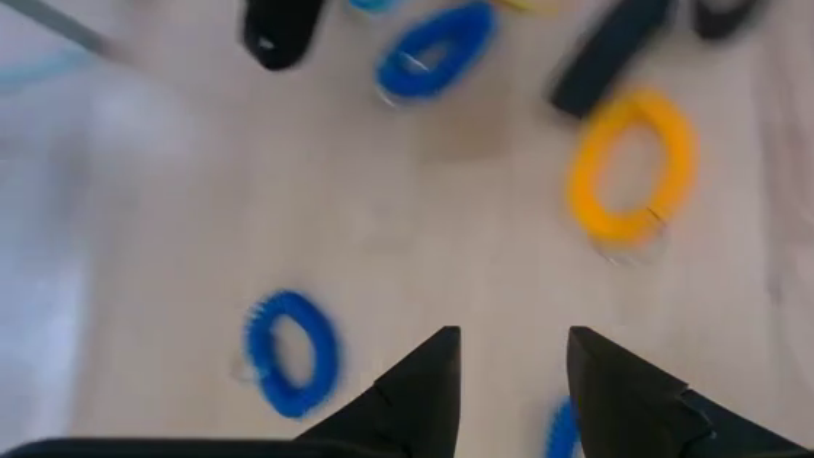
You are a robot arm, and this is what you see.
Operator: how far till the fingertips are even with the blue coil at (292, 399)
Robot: 3.1 inches more.
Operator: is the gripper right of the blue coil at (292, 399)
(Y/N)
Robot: Y
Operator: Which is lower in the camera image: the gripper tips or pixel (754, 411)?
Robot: In the camera image, pixel (754, 411) appears lower than the gripper tips.
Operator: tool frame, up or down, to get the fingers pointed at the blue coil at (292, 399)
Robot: The gripper should go down.
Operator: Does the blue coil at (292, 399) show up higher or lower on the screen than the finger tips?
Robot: In the camera image, the blue coil at (292, 399) appears lower than the finger tips.
